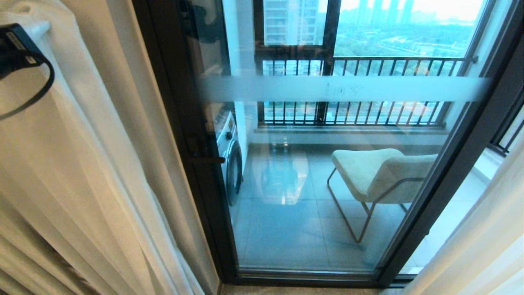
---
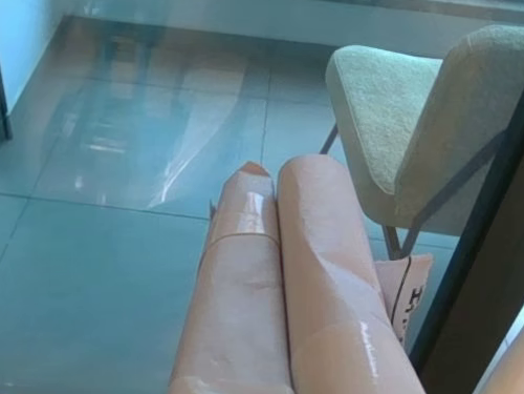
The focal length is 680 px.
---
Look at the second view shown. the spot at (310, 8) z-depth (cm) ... 67.1
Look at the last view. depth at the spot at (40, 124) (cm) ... 78.4
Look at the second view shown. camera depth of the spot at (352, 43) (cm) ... 69.3
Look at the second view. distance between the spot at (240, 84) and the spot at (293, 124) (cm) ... 7.6
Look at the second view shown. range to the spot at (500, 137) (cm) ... 74.5
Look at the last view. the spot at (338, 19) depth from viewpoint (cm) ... 67.7
